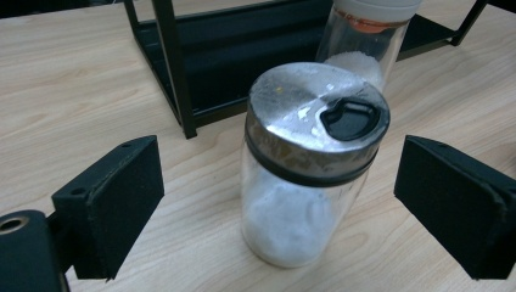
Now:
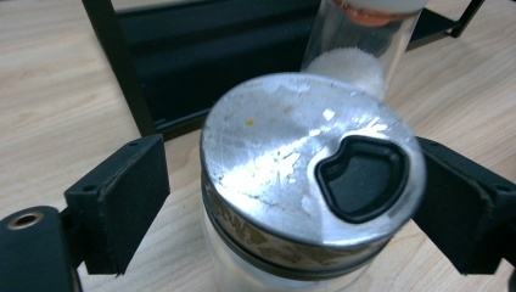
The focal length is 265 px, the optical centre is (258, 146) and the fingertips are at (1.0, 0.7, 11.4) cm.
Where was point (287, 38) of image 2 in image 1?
[301, 44]
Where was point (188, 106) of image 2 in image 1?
[217, 98]
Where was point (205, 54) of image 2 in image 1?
[230, 56]
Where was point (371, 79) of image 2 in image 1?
[372, 77]
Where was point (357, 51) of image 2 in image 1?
[360, 54]
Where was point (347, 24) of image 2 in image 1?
[350, 32]
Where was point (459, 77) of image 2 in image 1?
[455, 80]
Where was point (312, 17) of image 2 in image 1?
[322, 27]
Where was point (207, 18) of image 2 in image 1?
[231, 27]
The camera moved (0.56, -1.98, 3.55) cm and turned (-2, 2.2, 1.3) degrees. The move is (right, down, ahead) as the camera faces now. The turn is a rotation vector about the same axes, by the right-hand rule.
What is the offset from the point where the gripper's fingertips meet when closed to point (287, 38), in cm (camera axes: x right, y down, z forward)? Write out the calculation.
In image 1: (301, 44)
Lens distortion: small
With the camera's turn undone = (301, 44) rotated by (2, -2.2, -1.3) degrees = (289, 33)
Parallax in y = 33 − 38 = -5 px, too small to triangulate
Estimated depth ≈ 26.3 cm
Right of the camera = (x − centre x) × depth ÷ focal length = (287 − 258) × 26.3 ÷ 265 = 2.9 cm
Down from the camera = (y − centre y) × depth ÷ focal length = (38 − 146) × 26.3 ÷ 265 = -10.7 cm
From the fingertips = (right, down, depth) − fingertips = (2.9, -10.7, 26.3) − (1.0, 0.7, 11.4) = (1.9, -11.4, 14.9) cm
Would the fingertips close on that exact spot? no
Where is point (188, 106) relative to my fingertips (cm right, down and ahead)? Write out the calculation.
In image 1: (217, 98)
Lens distortion: small
With the camera's turn undone = (217, 98) rotated by (2, -2.2, -1.3) degrees = (205, 89)
Parallax in x = 205 − 188 = 17 px
Pixels from centre = 205 − 258 = -53 px
Depth = (focal length × move right − pixels from centre × move ahead) ÷ parallax = (265 × 0.56 − (-53) × 3.55) ÷ 17 = (148.4 − (-188.15)) ÷ 17 = 336.55 ÷ 17 = 19.8 cm
Right of the camera = (x − centre x) × depth ÷ focal length = (188 − 258) × 19.8 ÷ 265 = -5.2 cm
Down from the camera = (y − centre y) × depth ÷ focal length = (106 − 146) × 19.8 ÷ 265 = -3.0 cm
From the fingertips = (right, down, depth) − fingertips = (-5.2, -3.0, 19.8) − (1.0, 0.7, 11.4) = (-6.2, -3.7, 8.4) cm
Would the fingertips close on that exact spot? no
